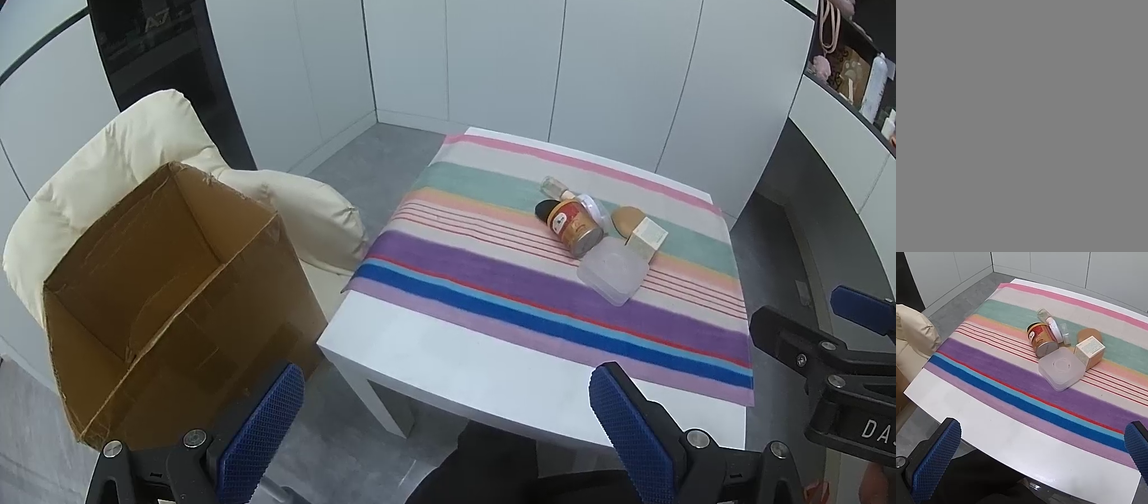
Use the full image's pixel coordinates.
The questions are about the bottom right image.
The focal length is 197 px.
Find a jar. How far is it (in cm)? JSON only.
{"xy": [1042, 342], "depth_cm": 41.5}
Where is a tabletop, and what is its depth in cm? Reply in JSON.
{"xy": [1028, 444], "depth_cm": 33.5}
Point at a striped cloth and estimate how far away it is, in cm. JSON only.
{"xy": [1008, 370], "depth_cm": 43.3}
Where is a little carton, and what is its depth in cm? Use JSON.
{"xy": [1090, 351], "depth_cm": 39.9}
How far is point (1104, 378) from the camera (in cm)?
41.9
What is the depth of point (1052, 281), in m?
1.43
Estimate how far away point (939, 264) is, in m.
1.14
